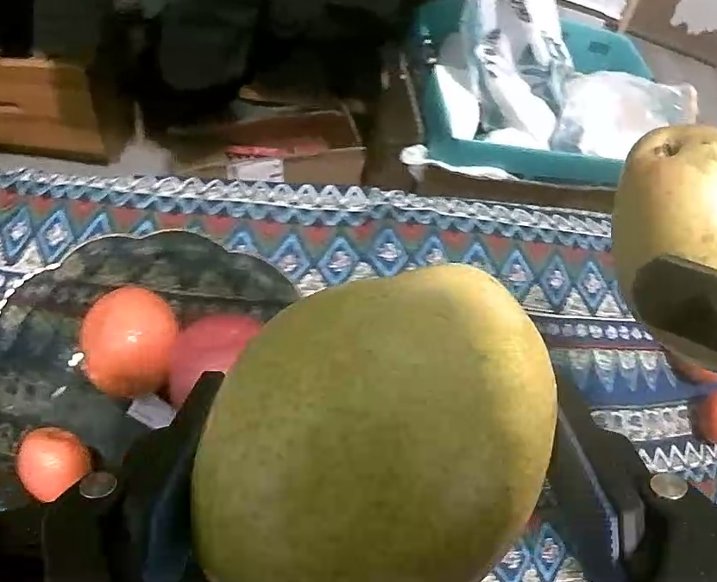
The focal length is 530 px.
Seen from the camera, the dark plate at [37, 349] lies further off than the smaller orange at [51, 461] by about 54 millimetres.
Seen from the camera, the teal bin at [539, 90] lies further off than the red fruit at [210, 349] by about 289 millimetres.
Seen from the camera, the spot at pixel [610, 298] lies further off than the large green-yellow pear at [374, 461] by about 339 millimetres.
Of the spot at pixel [546, 423] and the spot at pixel [511, 96], the one farther from the camera is the spot at pixel [511, 96].
